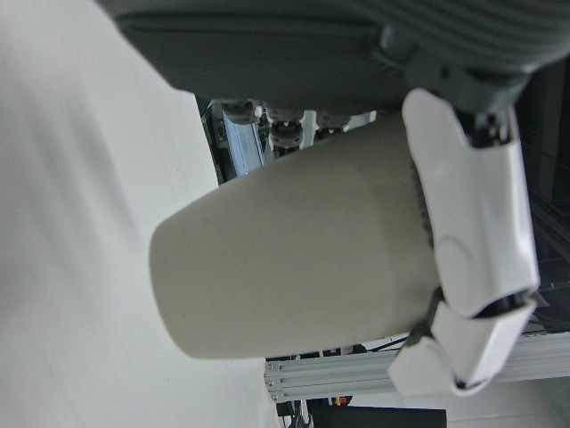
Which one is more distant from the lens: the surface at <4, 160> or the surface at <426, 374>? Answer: Between the surface at <4, 160> and the surface at <426, 374>, the greater distance from the camera belongs to the surface at <4, 160>.
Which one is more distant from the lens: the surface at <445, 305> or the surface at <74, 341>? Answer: Between the surface at <445, 305> and the surface at <74, 341>, the greater distance from the camera belongs to the surface at <74, 341>.
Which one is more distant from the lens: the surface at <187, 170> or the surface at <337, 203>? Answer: Between the surface at <187, 170> and the surface at <337, 203>, the greater distance from the camera belongs to the surface at <187, 170>.
